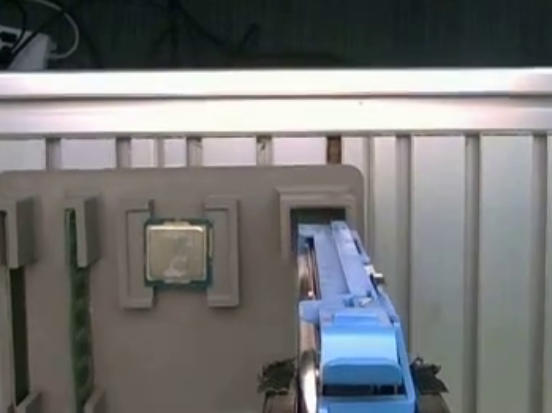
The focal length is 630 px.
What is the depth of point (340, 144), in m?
0.36
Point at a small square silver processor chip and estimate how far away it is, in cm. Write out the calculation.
Location: (177, 260)
Edges: (177, 220), (177, 285)
Apparent size = 285 − 220 = 65 px
Actual size ≈ 3.5 cm
Depth = focal length × actual size ÷ apparent size = 630 × 3.5 ÷ 65 = 33.9 cm
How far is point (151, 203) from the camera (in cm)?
34.1
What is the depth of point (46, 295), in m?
0.35
